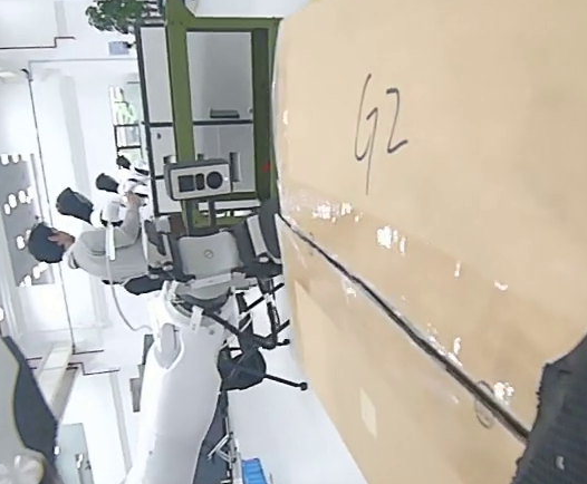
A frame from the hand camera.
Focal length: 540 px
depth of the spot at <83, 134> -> About 6.34 m.
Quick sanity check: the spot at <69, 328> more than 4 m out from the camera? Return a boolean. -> True
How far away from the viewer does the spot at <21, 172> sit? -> About 6.42 m.
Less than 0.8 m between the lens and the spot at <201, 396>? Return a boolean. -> True
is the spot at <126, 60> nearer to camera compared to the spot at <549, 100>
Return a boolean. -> False
